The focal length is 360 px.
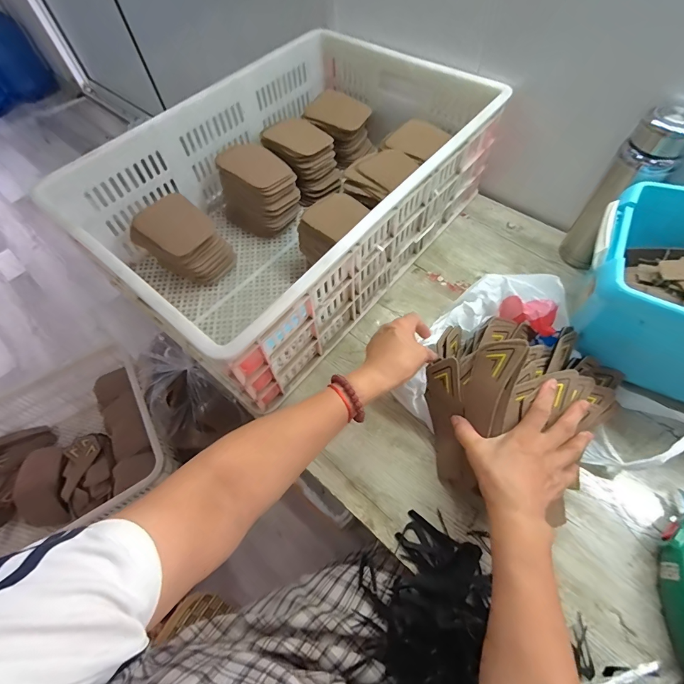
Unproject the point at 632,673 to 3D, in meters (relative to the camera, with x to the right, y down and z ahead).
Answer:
(0.279, 0.318, 0.348)

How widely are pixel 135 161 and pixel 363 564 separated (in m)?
0.679

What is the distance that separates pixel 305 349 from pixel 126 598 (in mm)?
327

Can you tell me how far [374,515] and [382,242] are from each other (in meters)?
0.360

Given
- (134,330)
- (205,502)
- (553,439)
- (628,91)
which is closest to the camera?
(205,502)

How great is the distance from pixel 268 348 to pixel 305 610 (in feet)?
0.972

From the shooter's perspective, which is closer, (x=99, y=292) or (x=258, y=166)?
(x=258, y=166)

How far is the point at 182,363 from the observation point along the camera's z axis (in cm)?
90.8

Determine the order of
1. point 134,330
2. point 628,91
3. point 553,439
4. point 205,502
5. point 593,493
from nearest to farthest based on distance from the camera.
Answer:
1. point 205,502
2. point 553,439
3. point 593,493
4. point 628,91
5. point 134,330

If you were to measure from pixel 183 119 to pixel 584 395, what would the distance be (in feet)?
2.368

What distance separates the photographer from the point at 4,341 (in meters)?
1.424

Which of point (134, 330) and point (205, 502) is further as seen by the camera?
point (134, 330)

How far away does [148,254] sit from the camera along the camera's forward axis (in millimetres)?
683

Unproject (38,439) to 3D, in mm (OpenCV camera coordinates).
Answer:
(-917, 296, 1099)

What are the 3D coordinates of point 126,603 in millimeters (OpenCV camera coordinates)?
(-120, 146, 202)

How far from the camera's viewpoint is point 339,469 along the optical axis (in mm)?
472

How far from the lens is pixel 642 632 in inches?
14.56

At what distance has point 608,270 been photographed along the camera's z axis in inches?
16.03

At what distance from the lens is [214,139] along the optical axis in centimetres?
66.5

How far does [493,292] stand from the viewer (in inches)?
20.60

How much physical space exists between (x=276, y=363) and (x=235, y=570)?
2.525ft

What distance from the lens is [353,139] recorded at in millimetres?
750

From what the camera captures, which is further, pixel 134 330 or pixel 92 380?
pixel 134 330
